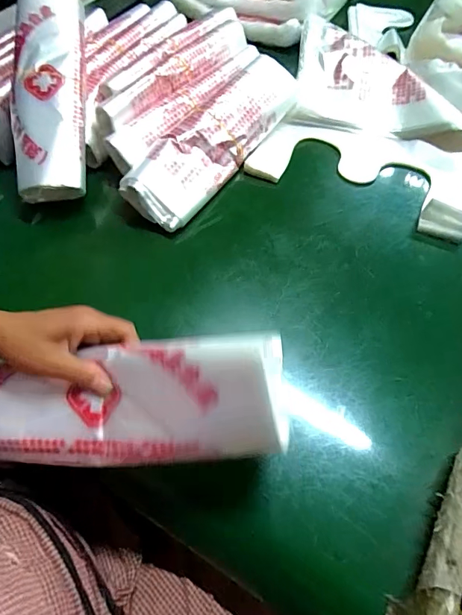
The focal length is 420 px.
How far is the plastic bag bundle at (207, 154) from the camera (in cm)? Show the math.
Edges: (285, 69), (140, 215)
Real span: about 29.1 cm
Span in the image = sqrt((285 - 140)^2 + (215 - 69)^2) = 206 px
Depth = focal length * real span / span in the image = 420 * 29.1 / 206 = 59.3 cm
